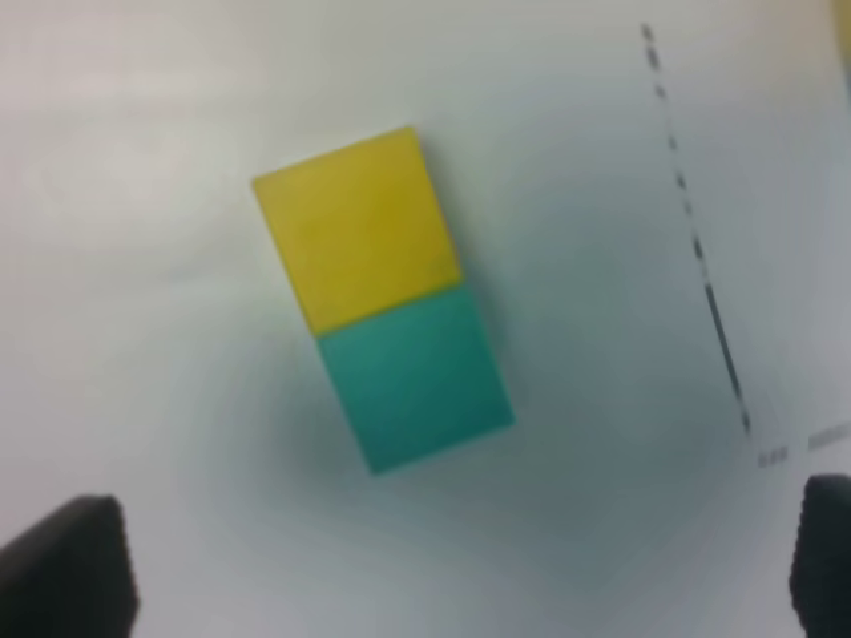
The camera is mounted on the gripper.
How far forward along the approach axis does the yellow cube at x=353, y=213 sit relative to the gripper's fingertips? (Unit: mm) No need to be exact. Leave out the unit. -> 113
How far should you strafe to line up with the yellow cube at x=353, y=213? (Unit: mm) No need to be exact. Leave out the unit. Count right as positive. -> -19
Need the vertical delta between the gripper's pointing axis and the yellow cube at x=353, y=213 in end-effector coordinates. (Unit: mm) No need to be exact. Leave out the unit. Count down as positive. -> -16
